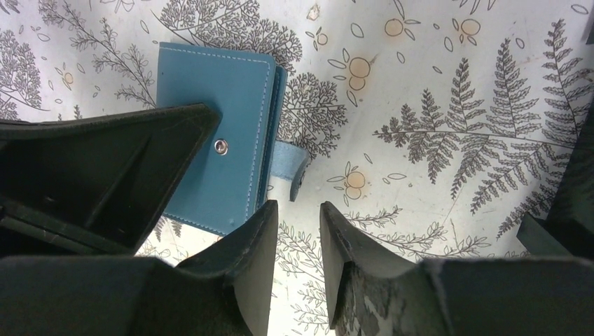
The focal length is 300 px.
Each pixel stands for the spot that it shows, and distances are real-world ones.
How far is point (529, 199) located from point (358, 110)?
0.311 feet

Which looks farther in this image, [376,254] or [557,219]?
[557,219]

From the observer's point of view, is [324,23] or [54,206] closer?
[54,206]

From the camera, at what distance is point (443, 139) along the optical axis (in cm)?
15.2

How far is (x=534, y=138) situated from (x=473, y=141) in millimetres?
26

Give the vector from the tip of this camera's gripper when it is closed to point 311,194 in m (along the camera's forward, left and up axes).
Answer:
(0.031, -0.008, 0.004)

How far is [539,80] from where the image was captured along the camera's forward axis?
13.5cm

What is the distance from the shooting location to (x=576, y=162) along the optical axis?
0.137 meters

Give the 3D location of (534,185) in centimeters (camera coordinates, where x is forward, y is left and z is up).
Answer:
(14.5, -11.4, -0.7)

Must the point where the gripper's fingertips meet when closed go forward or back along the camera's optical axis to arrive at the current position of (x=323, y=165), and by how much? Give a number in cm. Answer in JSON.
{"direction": "forward", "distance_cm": 2.4}

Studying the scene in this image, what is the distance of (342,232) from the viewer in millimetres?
101

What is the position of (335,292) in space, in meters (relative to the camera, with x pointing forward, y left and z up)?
(0.086, -0.010, -0.035)

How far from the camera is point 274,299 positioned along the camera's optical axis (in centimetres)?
20.7

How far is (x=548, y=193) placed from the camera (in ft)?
0.473

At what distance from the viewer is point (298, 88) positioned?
167 millimetres

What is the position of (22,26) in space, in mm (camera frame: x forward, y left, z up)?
(213, 197, 103)

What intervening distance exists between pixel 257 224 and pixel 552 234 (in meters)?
0.120

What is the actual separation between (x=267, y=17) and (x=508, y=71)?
0.122 meters

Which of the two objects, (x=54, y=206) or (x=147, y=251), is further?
(x=147, y=251)

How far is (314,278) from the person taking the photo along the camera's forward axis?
0.636ft

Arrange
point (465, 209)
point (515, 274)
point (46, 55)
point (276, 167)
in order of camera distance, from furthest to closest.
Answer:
point (46, 55), point (276, 167), point (465, 209), point (515, 274)

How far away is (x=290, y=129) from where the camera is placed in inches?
6.85

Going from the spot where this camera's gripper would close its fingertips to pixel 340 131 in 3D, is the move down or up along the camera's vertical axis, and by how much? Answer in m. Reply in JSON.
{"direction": "up", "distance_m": 0.040}

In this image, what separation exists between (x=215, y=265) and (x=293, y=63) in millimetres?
124

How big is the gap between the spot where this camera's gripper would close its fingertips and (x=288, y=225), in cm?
4.4

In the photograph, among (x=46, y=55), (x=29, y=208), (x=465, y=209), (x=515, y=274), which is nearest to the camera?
(x=515, y=274)
